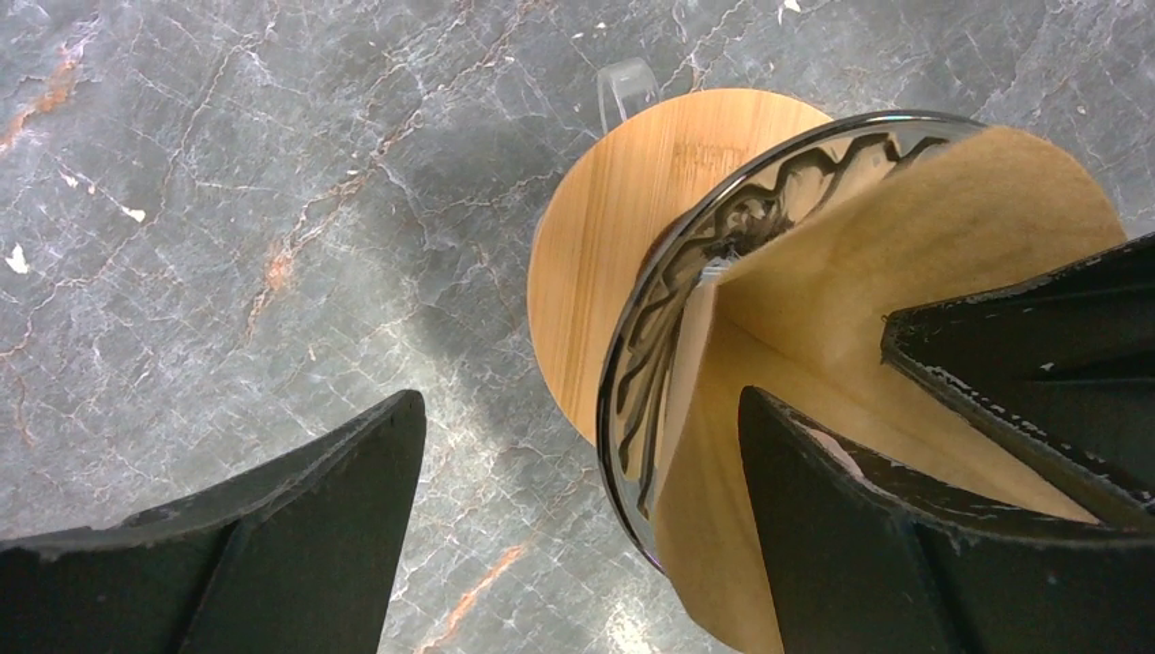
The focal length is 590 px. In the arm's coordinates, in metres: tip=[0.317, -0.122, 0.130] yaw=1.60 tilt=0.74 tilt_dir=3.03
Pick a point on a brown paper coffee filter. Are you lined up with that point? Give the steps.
Brown paper coffee filter: at (996, 211)
Spot straight below the gripper: (569, 379)
Error right in the image ≈ 0.079 m
Error up in the image ≈ 0.046 m
Image right, in the arm's axes = (cos(yaw), sin(yaw)) = (cos(1.60), sin(1.60)) = (-0.029, 1.000)
Image up, in the arm's axes = (-sin(yaw), cos(yaw)) = (-1.000, -0.029)
Move = error right * image right + error up * image up = 0.079 * (-0.029, 1.000) + 0.046 * (-1.000, -0.029) = (-0.048, 0.078) m
Goal = tip + move = (0.317, -0.122) + (-0.048, 0.078) = (0.269, -0.044) m
Distance to move = sqrt((-0.048)^2 + 0.078^2) = 0.092 m
Lined up (within 0.02 m)? 0.092 >= 0.02, so no
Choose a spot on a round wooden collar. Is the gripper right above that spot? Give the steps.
Round wooden collar: at (643, 176)
Spot straight below the gripper: (569, 379)
Error right in the image ≈ 0.022 m
Error up in the image ≈ 0.058 m
Image right, in the arm's axes = (cos(yaw), sin(yaw)) = (cos(1.60), sin(1.60)) = (-0.029, 1.000)
Image up, in the arm's axes = (-sin(yaw), cos(yaw)) = (-1.000, -0.029)
Move = error right * image right + error up * image up = 0.022 * (-0.029, 1.000) + 0.058 * (-1.000, -0.029) = (-0.059, 0.020) m
Goal = tip + move = (0.317, -0.122) + (-0.059, 0.020) = (0.258, -0.102) m
Distance to move = sqrt((-0.059)^2 + 0.020^2) = 0.062 m
Lined up (within 0.02 m)? 0.062 >= 0.02, so no
